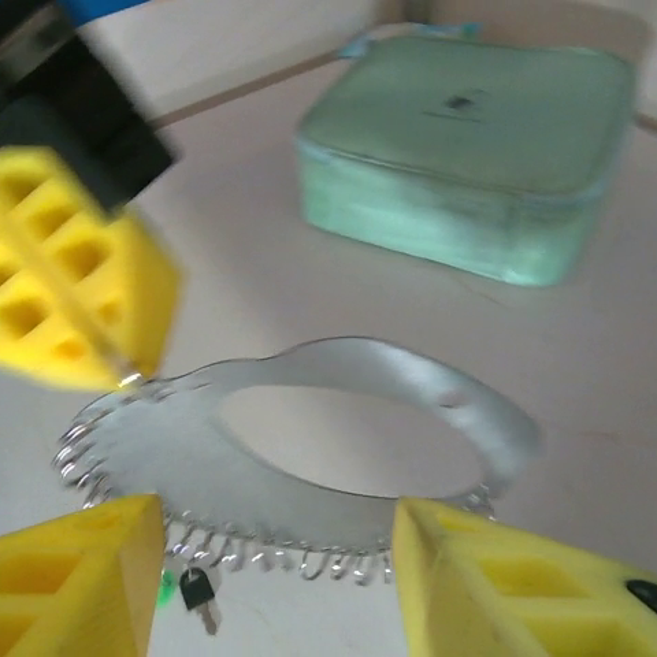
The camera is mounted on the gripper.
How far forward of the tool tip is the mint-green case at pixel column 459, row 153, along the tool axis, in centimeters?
approximately 37.5 centimeters
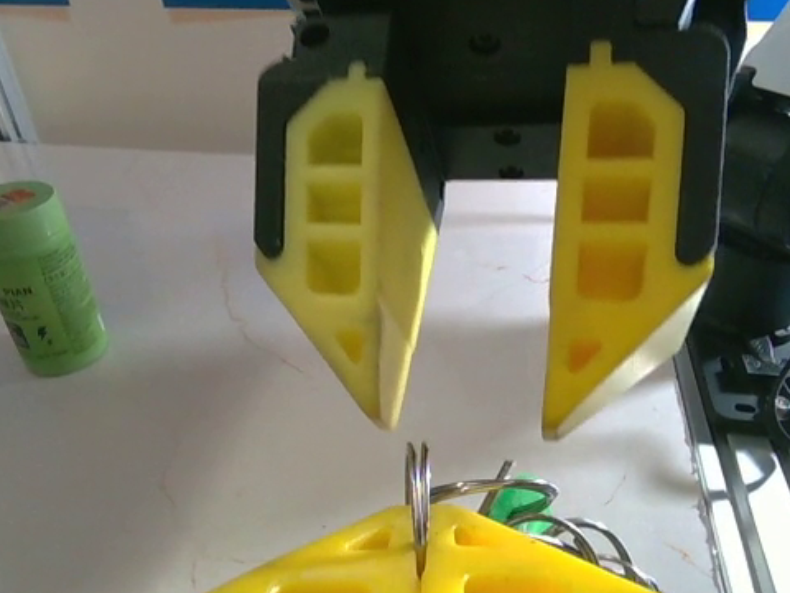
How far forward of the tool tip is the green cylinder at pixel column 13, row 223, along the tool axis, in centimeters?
approximately 24.9 centimeters
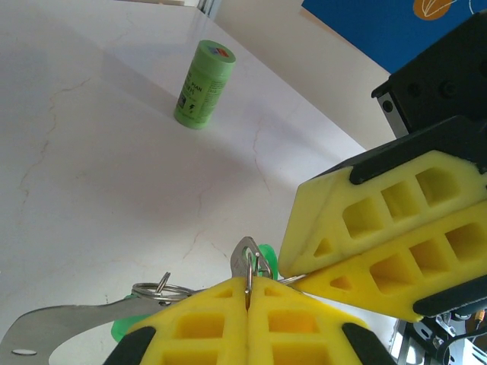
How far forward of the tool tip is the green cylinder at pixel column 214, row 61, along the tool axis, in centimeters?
approximately 30.7 centimeters
